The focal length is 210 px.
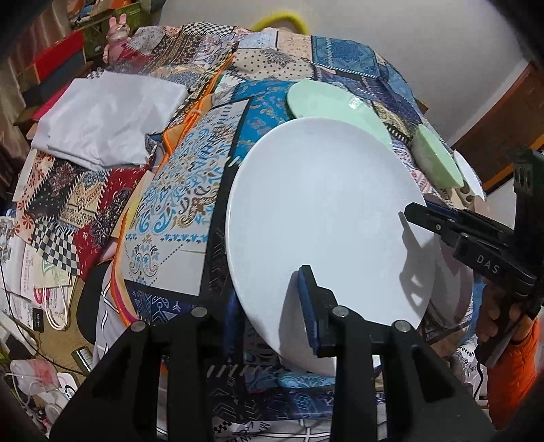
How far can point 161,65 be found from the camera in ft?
1.60

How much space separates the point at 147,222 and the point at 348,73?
2.420ft

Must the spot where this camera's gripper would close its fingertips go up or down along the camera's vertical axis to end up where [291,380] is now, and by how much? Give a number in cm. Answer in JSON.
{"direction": "down", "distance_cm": 11.2}

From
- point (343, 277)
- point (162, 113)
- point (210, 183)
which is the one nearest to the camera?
point (343, 277)

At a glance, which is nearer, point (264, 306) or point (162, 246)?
point (264, 306)

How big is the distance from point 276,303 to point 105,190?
13.41 inches

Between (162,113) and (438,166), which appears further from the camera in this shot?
(162,113)

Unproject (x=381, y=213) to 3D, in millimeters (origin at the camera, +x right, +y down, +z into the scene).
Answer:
(97, -6, 168)

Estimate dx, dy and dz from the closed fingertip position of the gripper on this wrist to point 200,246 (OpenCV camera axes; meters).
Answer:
(-0.058, -0.013, 0.031)

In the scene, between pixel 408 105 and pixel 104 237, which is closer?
pixel 104 237

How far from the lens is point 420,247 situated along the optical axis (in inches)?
6.44

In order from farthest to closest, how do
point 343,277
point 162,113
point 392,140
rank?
point 162,113, point 392,140, point 343,277

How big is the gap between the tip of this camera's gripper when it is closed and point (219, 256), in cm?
5.0

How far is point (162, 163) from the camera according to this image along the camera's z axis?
0.968 feet

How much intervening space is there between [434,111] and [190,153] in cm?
229.8

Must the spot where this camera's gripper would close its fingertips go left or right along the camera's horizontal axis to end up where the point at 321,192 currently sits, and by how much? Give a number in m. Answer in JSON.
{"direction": "right", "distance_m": 0.036}

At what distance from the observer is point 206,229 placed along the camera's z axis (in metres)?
0.17

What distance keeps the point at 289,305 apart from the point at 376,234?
0.10 metres

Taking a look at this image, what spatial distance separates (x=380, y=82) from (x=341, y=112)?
1.468ft

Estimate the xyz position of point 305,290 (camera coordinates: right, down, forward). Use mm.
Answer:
(16, 35, 100)

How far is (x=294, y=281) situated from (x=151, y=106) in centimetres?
48.0

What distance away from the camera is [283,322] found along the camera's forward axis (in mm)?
104

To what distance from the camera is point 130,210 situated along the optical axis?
21.2cm

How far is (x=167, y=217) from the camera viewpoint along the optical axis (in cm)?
18.2

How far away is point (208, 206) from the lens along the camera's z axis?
17.9cm

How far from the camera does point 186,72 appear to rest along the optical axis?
1.544ft

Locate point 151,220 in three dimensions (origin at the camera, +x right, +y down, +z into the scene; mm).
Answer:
(-122, 1, 185)
